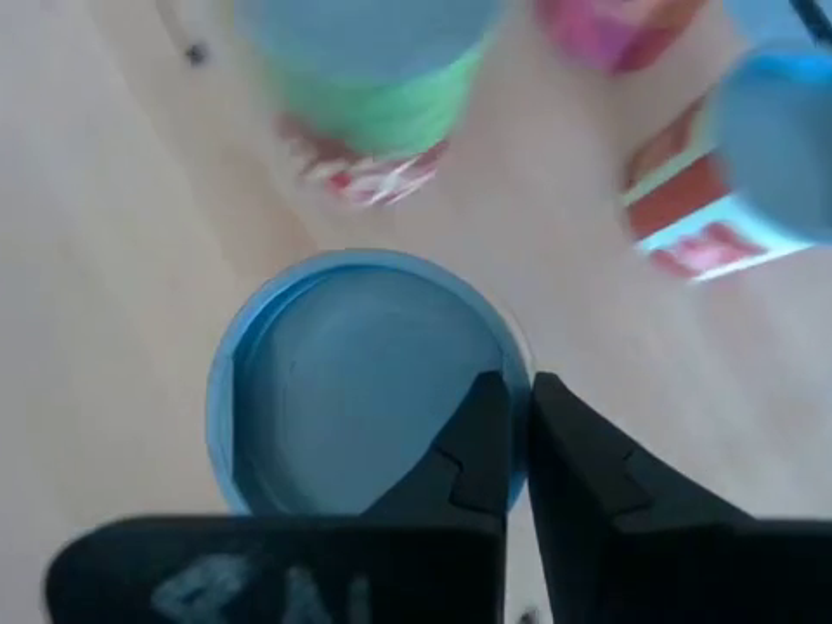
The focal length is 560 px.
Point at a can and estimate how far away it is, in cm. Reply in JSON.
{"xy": [761, 179], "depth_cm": 16.6}
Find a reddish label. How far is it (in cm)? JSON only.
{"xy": [370, 181], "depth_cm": 18.0}
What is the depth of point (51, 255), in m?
0.315
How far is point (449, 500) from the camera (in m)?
0.061
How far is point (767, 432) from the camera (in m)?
0.211
